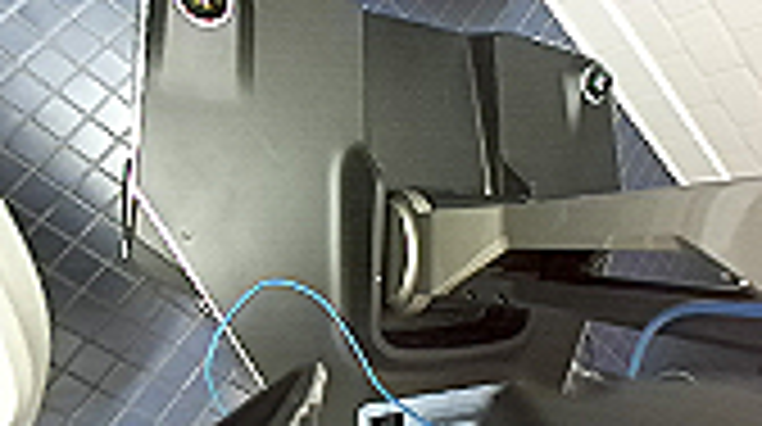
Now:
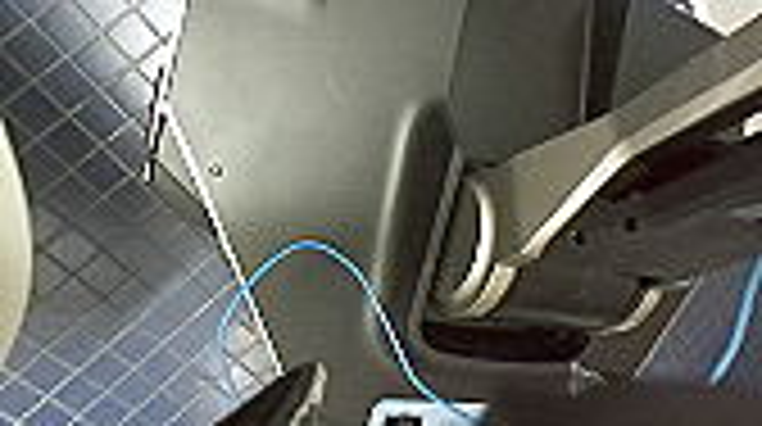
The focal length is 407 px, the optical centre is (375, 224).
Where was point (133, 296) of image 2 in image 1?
[123, 377]
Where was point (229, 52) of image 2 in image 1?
[180, 139]
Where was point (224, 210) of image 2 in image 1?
[199, 267]
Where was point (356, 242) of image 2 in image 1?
[312, 272]
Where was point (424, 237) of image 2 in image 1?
[367, 255]
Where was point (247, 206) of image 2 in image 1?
[216, 258]
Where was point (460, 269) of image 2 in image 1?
[399, 273]
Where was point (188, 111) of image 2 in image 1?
[156, 191]
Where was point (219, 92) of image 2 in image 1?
[178, 172]
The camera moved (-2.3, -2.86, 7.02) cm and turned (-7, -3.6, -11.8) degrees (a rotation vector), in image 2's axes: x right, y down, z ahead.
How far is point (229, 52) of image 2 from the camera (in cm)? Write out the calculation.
Match in image 1: (180, 139)
Lens distortion: small
Corrected for the turn = (180, 139) rotated by (7, 3.6, 11.8) degrees = (230, 52)
Parallax in x = 230 − 229 = 1 px, too small to triangulate
Depth by eye ≈ 31.1 cm
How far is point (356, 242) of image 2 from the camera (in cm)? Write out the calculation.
Match in image 1: (312, 272)
Lens distortion: small
Corrected for the turn = (312, 272) rotated by (7, 3.6, 11.8) degrees = (335, 211)
Parallax in y = 211 − 242 = -31 px
Pixels from centre = 211 − 224 = -13 px
Depth = (focal length × move down − pixels from centre × move ahead) / parallax = (407 × (-2.86) − (-13) × 7.02) / (-31) = (-1164.02 − (-91.26)) / (-31) = -1072.76 / (-31) = 34.6 cm
